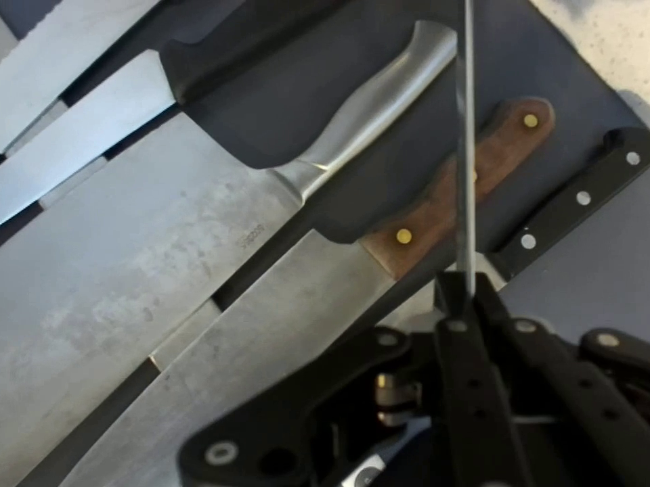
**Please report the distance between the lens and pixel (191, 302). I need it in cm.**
22.2cm

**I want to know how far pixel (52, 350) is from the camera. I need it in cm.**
21.5cm

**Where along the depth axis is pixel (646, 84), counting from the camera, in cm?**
24.3cm

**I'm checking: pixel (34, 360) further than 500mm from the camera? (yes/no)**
no

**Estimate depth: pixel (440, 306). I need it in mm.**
151mm

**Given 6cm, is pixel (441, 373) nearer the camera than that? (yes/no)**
no

